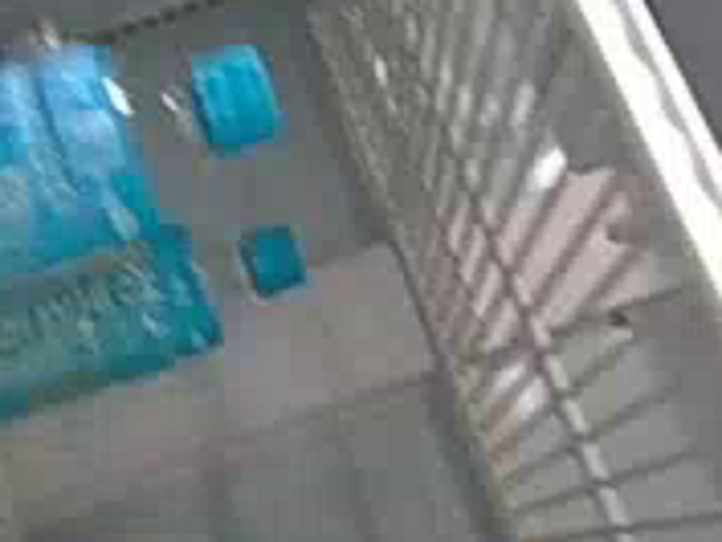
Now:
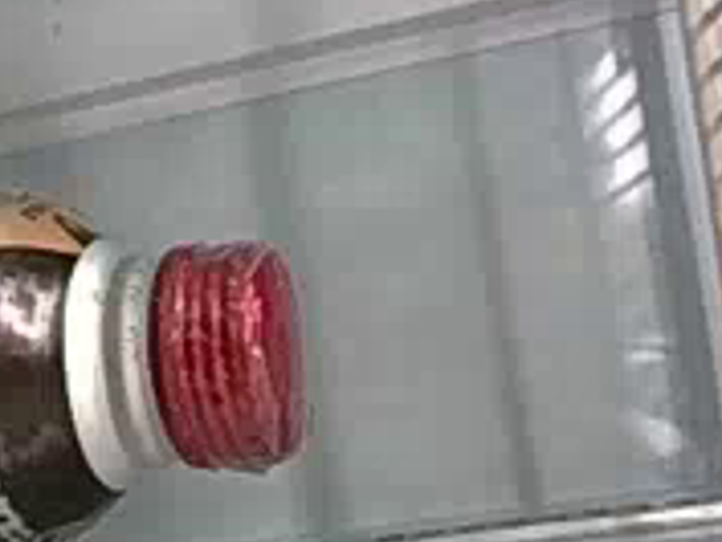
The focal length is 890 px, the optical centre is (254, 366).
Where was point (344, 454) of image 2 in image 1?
out of view
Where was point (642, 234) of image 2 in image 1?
[463, 522]
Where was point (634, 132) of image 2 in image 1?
[444, 464]
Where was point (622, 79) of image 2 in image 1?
[433, 434]
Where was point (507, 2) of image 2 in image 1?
[354, 399]
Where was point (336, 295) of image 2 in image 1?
out of view
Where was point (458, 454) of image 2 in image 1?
out of view
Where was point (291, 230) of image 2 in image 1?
out of view
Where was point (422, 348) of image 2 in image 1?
out of view
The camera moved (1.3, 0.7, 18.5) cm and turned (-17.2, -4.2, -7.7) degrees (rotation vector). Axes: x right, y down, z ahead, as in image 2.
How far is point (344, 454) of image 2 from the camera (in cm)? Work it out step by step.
Same point in image 1: out of view, so can't triangulate
Depth by eye ≈ 35.3 cm
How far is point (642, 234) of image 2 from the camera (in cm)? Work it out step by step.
Same point in image 1: (463, 522)
Lens distortion: small
Without the rotation = (463, 522) rotated by (17.2, 4.2, 7.7) degrees = (525, 285)
Shift in x = 525 - 642 = -117 px
Pixels from centre = 525 - 254 = 271 px
Depth = (focal length × move right - pixels from centre × move ahead) / shift = (890 × 1.3 - 271 × 18.5) / (-117) = (1157 - 5013.5) / (-117) = -3856.5 / (-117) = 33.0 cm
